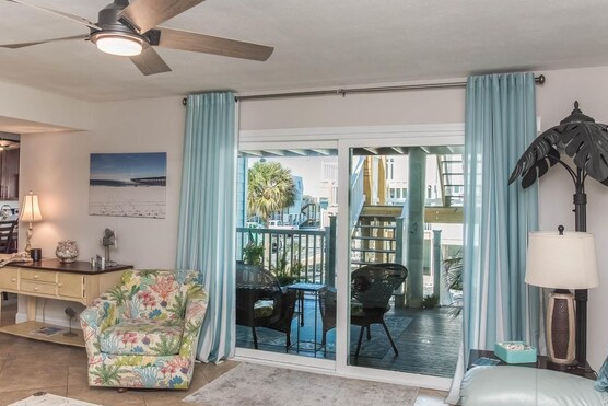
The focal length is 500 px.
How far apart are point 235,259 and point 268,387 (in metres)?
1.19

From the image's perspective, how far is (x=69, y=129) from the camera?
17.2 ft

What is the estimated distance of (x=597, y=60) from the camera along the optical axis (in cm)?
330

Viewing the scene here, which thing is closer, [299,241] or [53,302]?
[299,241]

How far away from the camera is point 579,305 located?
292 centimetres

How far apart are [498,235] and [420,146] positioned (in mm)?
919

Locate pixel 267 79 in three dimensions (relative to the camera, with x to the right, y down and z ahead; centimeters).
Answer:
(-29, -99, 400)

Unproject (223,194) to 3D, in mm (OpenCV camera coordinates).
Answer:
(-714, -78, 4481)

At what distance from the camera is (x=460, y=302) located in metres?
3.93

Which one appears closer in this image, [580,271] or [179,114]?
[580,271]

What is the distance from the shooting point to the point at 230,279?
446 cm

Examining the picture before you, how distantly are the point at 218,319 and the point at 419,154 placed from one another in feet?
7.37

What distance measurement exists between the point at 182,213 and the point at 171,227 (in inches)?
11.0

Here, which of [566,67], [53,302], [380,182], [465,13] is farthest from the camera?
[53,302]

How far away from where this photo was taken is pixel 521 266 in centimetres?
351

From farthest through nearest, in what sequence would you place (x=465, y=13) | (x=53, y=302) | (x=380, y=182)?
(x=53, y=302) → (x=380, y=182) → (x=465, y=13)

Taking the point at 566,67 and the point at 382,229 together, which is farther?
the point at 382,229

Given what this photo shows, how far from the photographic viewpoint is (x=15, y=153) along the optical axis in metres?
9.01

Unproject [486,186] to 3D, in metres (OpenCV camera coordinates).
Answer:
(1.33, -0.12, 3.63)

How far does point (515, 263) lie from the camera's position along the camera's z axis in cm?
351

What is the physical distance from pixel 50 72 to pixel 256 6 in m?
2.29

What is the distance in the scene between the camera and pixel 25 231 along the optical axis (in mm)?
5679

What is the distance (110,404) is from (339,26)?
113 inches
